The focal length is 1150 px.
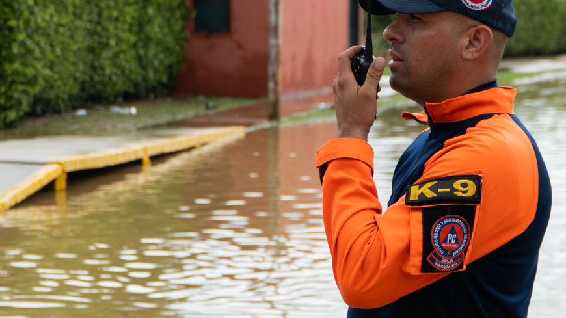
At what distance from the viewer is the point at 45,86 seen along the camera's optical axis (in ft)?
57.1

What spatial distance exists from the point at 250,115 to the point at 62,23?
12.0ft

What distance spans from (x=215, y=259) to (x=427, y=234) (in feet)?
19.5

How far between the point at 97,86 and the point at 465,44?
1747 centimetres

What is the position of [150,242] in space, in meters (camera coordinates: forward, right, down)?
(8.84, -1.01, 0.64)

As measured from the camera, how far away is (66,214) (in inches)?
396

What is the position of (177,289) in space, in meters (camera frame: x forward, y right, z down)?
(7.31, -0.67, 0.82)

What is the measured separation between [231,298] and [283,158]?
703 cm

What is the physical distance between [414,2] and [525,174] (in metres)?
0.46

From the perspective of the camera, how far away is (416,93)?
264cm

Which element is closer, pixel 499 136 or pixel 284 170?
pixel 499 136

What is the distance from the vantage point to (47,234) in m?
9.10

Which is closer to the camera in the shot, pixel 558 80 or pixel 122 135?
pixel 122 135

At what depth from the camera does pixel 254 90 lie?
23.2 m

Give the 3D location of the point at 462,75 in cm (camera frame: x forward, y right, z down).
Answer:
(260, 41, -19)

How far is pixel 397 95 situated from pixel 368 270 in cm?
2270

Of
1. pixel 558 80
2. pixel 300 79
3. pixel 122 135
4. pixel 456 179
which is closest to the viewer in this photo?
pixel 456 179

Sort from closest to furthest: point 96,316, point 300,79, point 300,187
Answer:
point 96,316
point 300,187
point 300,79

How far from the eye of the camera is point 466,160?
2.41m

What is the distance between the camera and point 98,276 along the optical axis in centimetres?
766

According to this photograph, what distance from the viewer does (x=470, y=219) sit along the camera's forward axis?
2368 millimetres

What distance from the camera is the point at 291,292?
7.22 m
